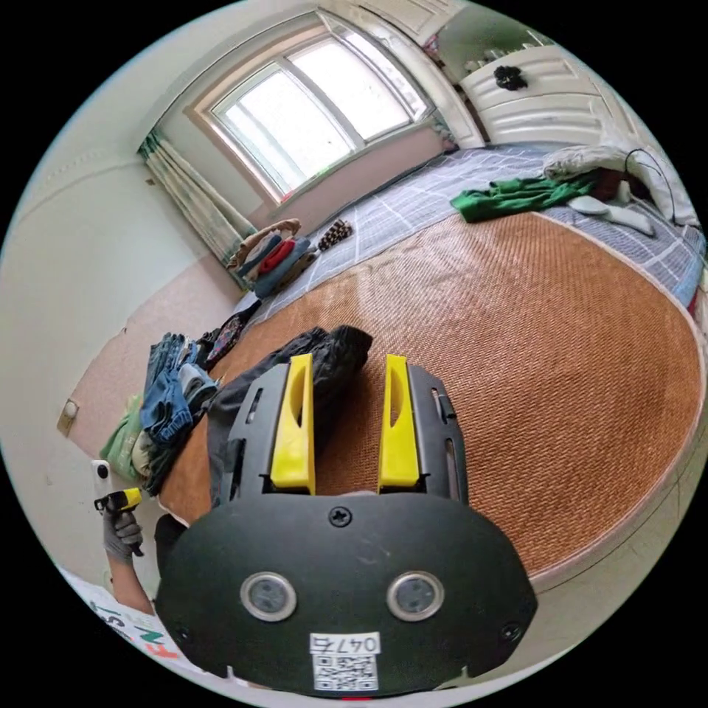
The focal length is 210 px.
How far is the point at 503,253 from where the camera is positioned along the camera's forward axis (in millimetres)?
364

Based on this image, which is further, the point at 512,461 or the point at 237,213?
the point at 237,213

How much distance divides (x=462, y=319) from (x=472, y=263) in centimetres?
18.3

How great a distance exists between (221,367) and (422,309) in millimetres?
1046

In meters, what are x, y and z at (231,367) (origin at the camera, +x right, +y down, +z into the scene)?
(-0.585, 0.033, 0.871)

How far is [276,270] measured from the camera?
1.128 m

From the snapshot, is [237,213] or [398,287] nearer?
[398,287]

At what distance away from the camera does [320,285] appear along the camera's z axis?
0.843 m

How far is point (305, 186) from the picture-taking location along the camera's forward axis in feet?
6.775

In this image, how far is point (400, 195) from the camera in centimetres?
130.5

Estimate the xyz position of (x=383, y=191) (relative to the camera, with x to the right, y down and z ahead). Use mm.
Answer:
(309, -1957, 1924)

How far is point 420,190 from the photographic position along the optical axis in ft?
3.638

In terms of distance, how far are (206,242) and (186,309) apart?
3.663 ft

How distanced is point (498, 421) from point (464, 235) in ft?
1.757

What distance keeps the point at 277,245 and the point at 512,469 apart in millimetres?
1403

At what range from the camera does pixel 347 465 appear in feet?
0.949

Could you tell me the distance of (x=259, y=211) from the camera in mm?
2224

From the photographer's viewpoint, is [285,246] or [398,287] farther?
[285,246]

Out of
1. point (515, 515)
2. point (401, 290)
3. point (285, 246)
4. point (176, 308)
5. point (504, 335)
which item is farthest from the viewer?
point (176, 308)

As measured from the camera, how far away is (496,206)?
1.419 feet

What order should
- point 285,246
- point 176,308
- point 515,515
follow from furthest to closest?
point 176,308, point 285,246, point 515,515

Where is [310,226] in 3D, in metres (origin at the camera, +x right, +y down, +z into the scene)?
(-0.625, -1.811, 2.415)

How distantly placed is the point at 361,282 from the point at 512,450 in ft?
1.999
